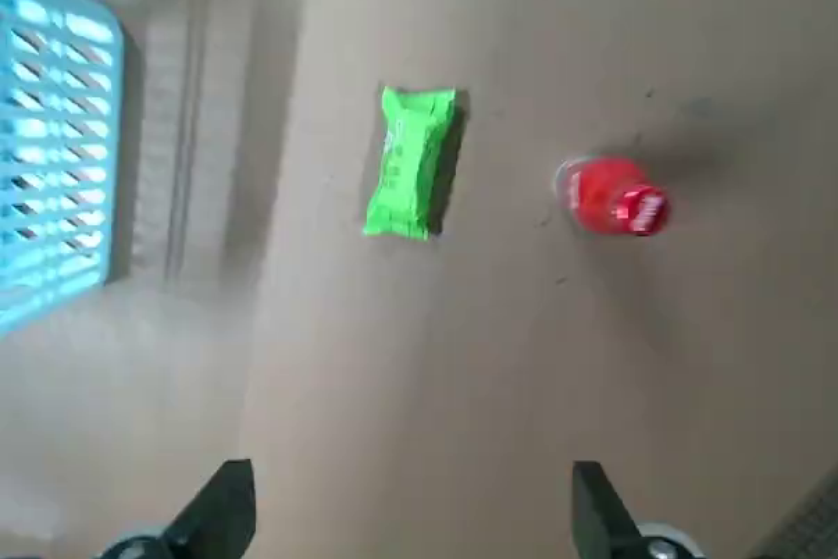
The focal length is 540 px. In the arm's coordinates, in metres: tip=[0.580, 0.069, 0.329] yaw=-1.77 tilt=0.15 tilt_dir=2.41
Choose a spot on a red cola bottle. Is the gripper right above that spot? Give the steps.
Red cola bottle: at (619, 198)
Where the gripper would land: (466, 248)
Error right in the image ≈ 0.092 m
Error up in the image ≈ 0.061 m
Image right, in the arm's axes = (cos(yaw), sin(yaw)) = (cos(-1.77), sin(-1.77)) = (-0.198, -0.980)
Image up, in the arm's axes = (-sin(yaw), cos(yaw)) = (0.980, -0.198)
Move = error right × image right + error up × image up = 0.092 × (-0.198, -0.980) + 0.061 × (0.980, -0.198) = (0.042, -0.102) m
New position = tip + move = (0.580, 0.069) + (0.042, -0.102) = (0.622, -0.033) m
Length of the move = √(0.042² + (-0.102)²) = 0.110 m
Lined up (within 0.02 m)? 0.110 ≥ 0.02, so no
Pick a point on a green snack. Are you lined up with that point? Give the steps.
Green snack: at (413, 160)
Where the gripper would land: (466, 248)
Error right in the image ≈ -0.041 m
Error up in the image ≈ 0.078 m
Image right, in the arm's axes = (cos(yaw), sin(yaw)) = (cos(-1.77), sin(-1.77)) = (-0.198, -0.980)
Image up, in the arm's axes = (-sin(yaw), cos(yaw)) = (0.980, -0.198)
Move = error right × image right + error up × image up = -0.041 × (-0.198, -0.980) + 0.078 × (0.980, -0.198) = (0.085, 0.025) m
New position = tip + move = (0.580, 0.069) + (0.085, 0.025) = (0.665, 0.094) m
Length of the move = √(0.085² + 0.025²) = 0.089 m
Lined up (within 0.02 m)? 0.089 ≥ 0.02, so no
